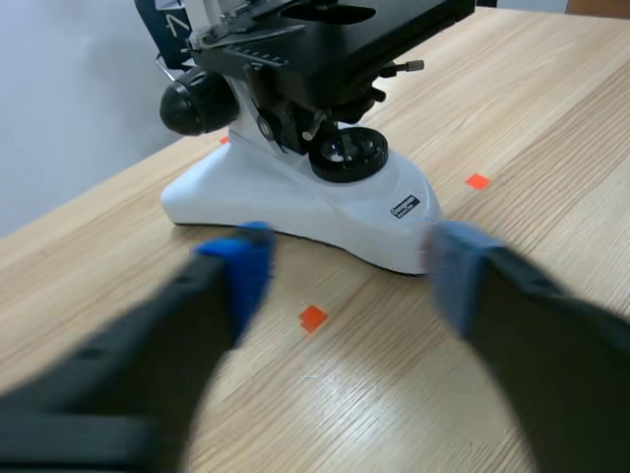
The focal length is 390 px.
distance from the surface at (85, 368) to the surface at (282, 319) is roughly 10 inches
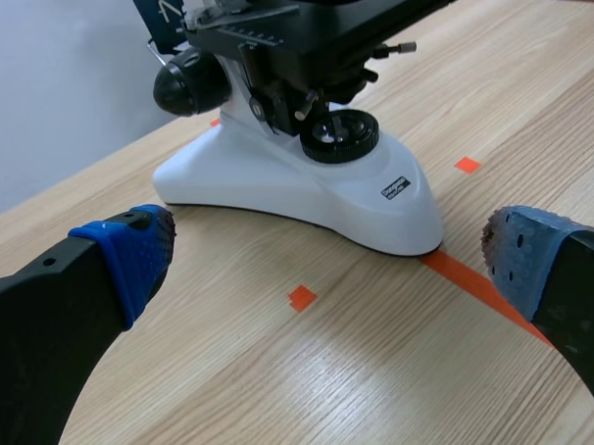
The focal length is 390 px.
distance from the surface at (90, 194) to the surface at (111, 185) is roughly 1 inch
